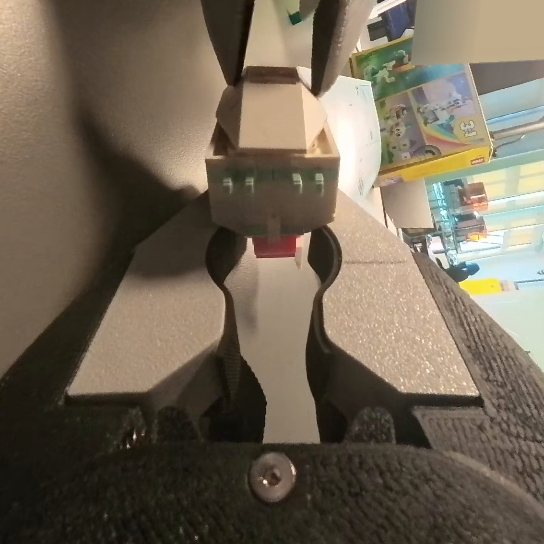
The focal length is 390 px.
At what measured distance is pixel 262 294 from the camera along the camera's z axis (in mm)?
180

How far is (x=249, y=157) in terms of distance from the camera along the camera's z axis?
0.282ft

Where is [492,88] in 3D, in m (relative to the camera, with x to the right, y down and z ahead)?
(1.244, -1.035, 2.011)

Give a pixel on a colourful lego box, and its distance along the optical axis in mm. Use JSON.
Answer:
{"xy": [429, 122], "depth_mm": 445}

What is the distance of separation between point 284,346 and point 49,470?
140 millimetres

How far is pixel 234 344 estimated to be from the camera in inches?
3.21

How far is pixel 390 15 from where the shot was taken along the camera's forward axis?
1521 mm

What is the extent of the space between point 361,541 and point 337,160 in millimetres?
67

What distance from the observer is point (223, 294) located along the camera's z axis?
0.281 feet

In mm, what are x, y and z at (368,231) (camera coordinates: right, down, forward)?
(26, -12, 101)

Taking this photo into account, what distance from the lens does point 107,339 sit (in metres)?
0.077

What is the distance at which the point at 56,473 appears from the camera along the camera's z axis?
6.0 centimetres

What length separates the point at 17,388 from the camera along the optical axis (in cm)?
7.0

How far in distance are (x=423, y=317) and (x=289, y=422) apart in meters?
0.126

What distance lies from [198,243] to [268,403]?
0.098 m
